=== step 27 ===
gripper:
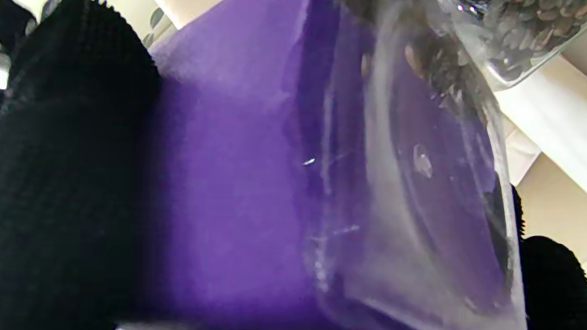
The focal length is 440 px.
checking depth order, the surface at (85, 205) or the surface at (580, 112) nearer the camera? Looks like the surface at (85, 205).
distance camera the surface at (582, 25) The depth is 14.3 cm.
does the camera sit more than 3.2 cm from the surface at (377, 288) yes
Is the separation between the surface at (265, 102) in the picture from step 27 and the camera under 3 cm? no
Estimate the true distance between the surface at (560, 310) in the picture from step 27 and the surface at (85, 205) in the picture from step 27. 11.6 cm
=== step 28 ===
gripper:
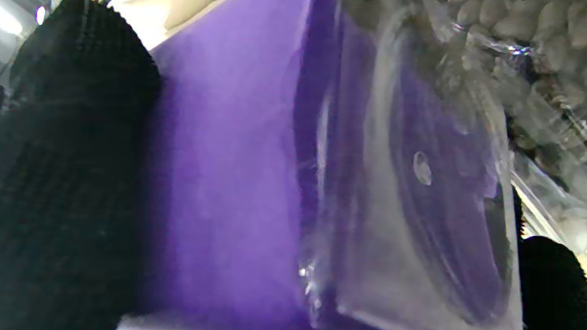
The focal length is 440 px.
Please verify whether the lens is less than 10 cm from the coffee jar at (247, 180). yes
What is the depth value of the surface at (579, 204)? It's about 11.8 cm away.
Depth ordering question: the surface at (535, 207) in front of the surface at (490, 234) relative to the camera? no
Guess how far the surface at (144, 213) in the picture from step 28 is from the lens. That's 6.7 cm.
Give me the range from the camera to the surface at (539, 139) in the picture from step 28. Depth: 11.5 cm.
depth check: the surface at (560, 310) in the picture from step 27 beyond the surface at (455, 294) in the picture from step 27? yes
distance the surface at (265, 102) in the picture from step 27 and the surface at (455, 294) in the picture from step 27 My estimate is 4.5 cm.
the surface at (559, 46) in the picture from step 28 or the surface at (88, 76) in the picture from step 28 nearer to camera The surface at (88, 76) in the picture from step 28 sits closer.
